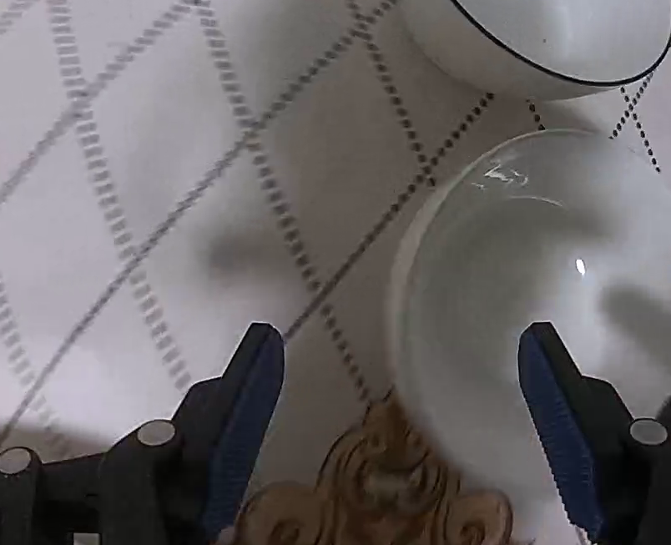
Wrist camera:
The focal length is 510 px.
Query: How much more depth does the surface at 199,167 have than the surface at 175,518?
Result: ~0.11 metres.
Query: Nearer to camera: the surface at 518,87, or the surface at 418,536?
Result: The surface at 518,87.
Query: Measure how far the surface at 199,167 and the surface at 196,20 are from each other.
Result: ~0.06 metres.
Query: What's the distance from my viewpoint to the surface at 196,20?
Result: ~0.18 metres.
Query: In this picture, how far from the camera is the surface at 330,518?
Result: ~0.18 metres.
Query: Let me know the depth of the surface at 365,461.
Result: ~0.19 metres.
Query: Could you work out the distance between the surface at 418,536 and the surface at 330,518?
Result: ~0.04 metres.
